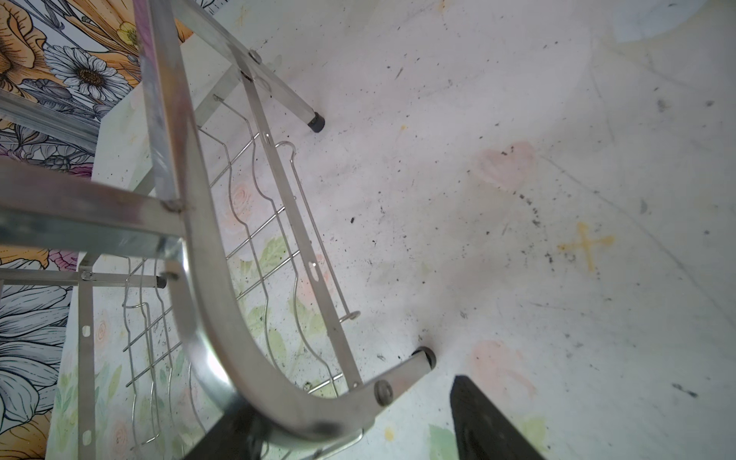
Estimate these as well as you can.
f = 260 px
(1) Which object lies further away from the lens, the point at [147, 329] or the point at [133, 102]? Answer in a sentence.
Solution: The more distant is the point at [133, 102].
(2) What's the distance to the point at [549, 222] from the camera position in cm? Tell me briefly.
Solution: About 16.0 centimetres from the camera.
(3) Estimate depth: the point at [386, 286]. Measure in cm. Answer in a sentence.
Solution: It's about 20.6 centimetres away.
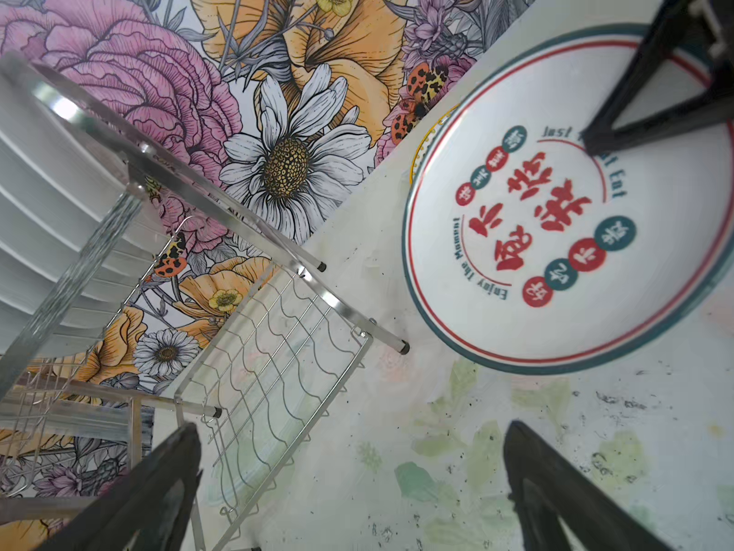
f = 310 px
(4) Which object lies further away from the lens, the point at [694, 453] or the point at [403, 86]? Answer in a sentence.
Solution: The more distant is the point at [403, 86].
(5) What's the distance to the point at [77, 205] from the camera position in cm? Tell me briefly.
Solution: About 18.8 centimetres from the camera.
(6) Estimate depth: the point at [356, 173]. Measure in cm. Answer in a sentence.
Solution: It's about 61.4 centimetres away.
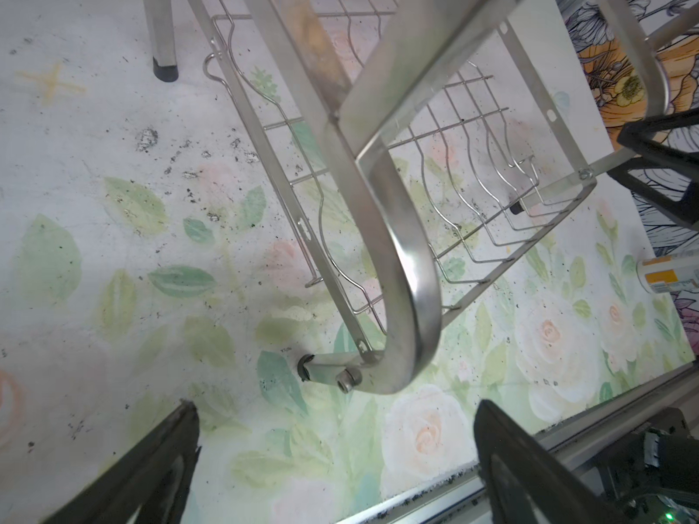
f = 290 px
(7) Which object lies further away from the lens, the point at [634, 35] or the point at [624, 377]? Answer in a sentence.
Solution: The more distant is the point at [624, 377].
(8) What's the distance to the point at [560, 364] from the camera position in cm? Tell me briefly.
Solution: About 33.4 centimetres from the camera.
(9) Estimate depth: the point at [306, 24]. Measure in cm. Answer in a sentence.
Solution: It's about 7.7 centimetres away.
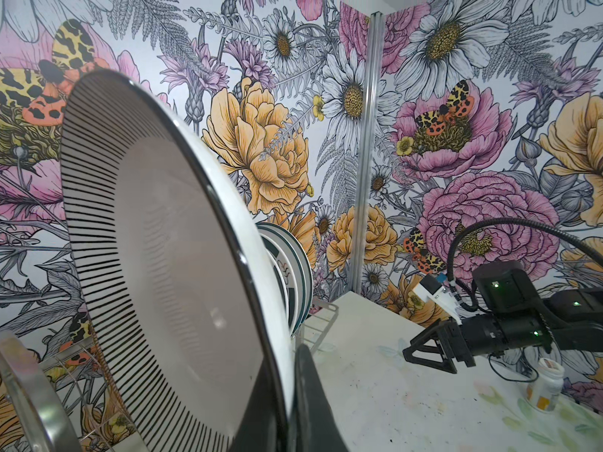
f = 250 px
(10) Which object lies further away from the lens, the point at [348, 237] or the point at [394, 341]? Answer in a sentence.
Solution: The more distant is the point at [348, 237].
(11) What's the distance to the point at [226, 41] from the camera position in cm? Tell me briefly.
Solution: About 51.9 centimetres from the camera.
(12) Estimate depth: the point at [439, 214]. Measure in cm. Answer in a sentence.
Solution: It's about 85.3 centimetres away.
